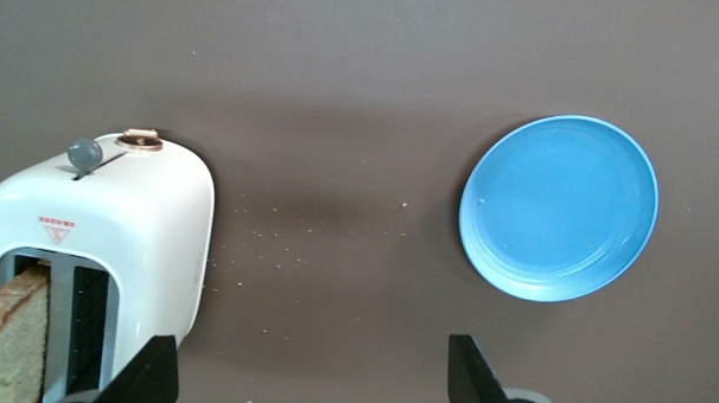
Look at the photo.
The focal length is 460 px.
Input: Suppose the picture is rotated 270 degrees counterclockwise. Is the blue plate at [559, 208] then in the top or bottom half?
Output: bottom
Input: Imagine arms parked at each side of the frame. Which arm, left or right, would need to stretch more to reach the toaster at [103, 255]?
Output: right
